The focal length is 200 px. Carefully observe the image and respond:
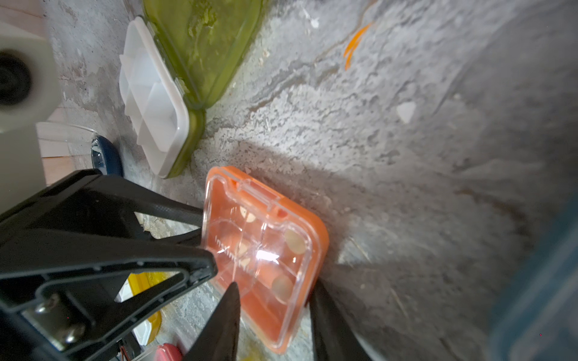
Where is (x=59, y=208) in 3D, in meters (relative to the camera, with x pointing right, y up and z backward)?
(-0.110, -0.014, -0.101)

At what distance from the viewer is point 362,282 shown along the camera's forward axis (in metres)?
0.083

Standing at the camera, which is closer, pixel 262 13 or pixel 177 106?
pixel 262 13

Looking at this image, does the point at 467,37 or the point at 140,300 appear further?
the point at 140,300

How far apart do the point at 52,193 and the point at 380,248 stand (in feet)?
0.552

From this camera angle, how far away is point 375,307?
0.082 meters

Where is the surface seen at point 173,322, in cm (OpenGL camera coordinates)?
(-11.6, -15.1, -22.6)

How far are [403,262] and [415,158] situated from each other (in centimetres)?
3.5

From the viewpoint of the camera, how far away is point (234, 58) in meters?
0.103

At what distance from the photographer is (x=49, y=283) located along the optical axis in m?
0.076

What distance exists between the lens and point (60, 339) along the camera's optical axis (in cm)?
8.5

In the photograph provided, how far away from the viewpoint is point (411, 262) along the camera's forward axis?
0.234 ft

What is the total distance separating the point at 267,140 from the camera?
0.338 ft

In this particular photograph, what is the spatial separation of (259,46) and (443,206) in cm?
9.7

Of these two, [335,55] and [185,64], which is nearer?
[335,55]

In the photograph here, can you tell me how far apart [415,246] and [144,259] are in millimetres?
107

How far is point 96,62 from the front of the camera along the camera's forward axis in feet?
0.839

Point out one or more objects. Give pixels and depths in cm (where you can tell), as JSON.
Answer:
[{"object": "lime-olive pillbox", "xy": [199, 47], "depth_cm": 12.2}, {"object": "clear lid", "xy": [259, 250]}]
